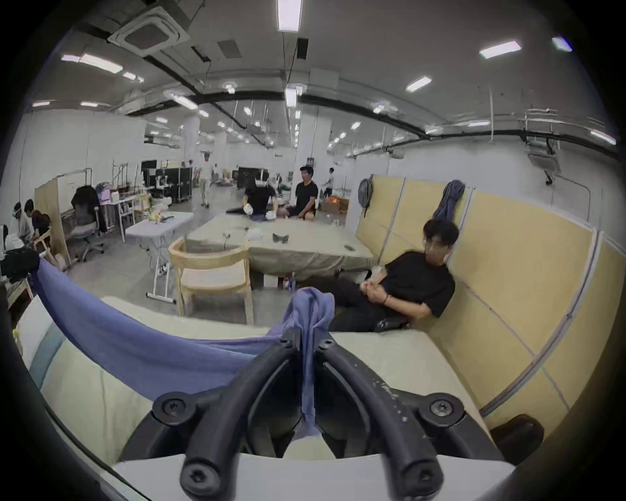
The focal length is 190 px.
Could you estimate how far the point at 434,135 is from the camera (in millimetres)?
4986

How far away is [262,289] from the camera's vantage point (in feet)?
6.104

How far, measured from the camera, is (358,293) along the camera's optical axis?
1.133 m

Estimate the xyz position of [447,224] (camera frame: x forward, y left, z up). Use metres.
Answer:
(0.875, -0.774, 0.154)

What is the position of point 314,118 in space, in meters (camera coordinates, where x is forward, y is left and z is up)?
(5.065, -0.054, 4.333)

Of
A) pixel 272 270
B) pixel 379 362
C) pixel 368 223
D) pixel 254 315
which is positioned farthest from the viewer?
pixel 368 223

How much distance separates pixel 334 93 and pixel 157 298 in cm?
687.3

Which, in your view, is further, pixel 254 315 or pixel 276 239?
pixel 276 239

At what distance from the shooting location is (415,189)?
5.484 feet

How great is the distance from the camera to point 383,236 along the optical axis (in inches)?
86.71

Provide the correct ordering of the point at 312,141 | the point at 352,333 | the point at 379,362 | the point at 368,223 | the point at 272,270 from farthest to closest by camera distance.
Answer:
the point at 312,141 → the point at 368,223 → the point at 272,270 → the point at 352,333 → the point at 379,362

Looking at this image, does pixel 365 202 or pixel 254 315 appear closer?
pixel 254 315

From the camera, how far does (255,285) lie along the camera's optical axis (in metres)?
1.868

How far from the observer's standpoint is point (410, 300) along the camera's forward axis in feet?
3.165

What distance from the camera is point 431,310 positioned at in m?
0.888

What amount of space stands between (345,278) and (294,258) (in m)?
0.599

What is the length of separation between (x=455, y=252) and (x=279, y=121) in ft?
23.530

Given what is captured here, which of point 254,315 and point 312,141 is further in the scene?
point 312,141

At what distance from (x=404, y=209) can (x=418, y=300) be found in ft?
4.028

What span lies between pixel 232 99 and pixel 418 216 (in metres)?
6.116

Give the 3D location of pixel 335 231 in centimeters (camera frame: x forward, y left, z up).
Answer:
(256.9, -31.1, 27.9)

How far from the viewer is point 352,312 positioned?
1.029 metres

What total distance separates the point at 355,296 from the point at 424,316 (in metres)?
0.449
